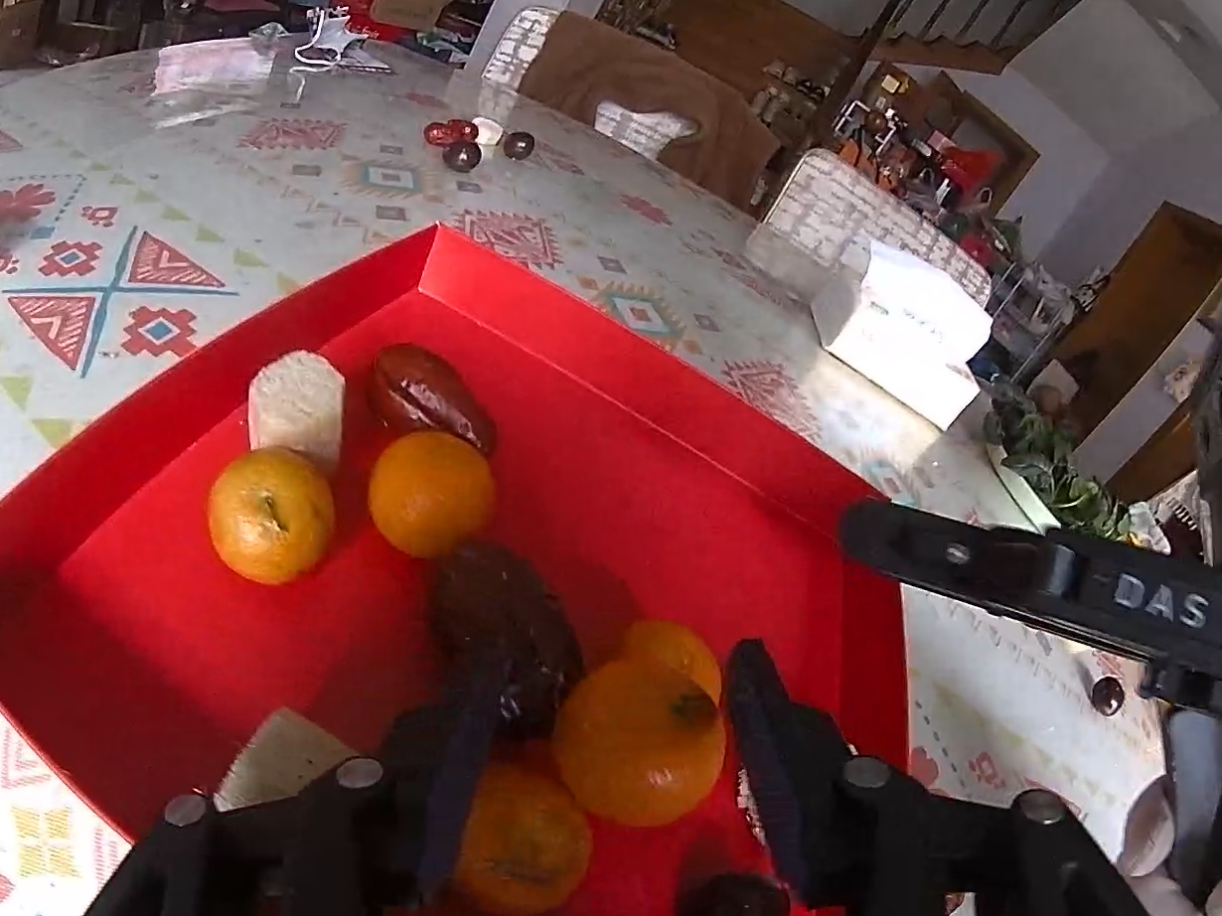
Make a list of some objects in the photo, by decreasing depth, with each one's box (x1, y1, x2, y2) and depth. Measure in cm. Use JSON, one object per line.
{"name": "white patterned chair", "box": [745, 149, 993, 307], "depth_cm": 83.8}
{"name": "brown cloth", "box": [520, 12, 780, 210], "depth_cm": 76.6}
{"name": "white patterned chair", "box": [481, 6, 697, 160], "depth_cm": 76.3}
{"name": "white tissue box", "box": [811, 241, 992, 429], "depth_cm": 42.5}
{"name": "dark brown round ball", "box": [442, 140, 482, 173], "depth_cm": 36.9}
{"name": "dark brown round ball", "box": [1090, 676, 1126, 716], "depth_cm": 29.8}
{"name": "dried red date", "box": [368, 344, 496, 456], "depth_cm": 17.6}
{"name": "beige cylindrical piece", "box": [247, 351, 345, 474], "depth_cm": 14.4}

